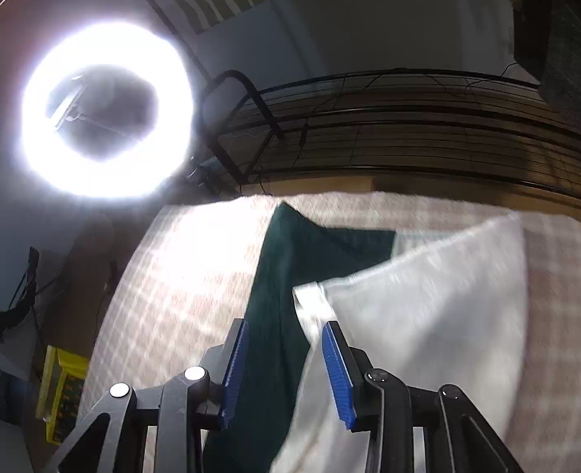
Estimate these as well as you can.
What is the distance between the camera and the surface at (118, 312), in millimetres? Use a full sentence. Relative to the camera, the surface at (118, 312) sits at a depth of 367 mm.
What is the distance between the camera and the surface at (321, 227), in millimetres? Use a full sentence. Relative to the camera, the surface at (321, 227) sits at a depth of 263 mm.
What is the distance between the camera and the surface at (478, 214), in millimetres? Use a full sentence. Relative to the camera, the surface at (478, 214) sits at a depth of 195 mm.
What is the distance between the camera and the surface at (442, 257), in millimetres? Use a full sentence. Relative to the camera, the surface at (442, 257) sits at a depth of 182 mm.
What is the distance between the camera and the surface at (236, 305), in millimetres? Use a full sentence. Relative to the camera, the surface at (236, 305) sits at a depth of 263 mm.
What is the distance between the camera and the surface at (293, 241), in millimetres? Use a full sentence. Relative to the camera, the surface at (293, 241) sits at a depth of 257 mm.
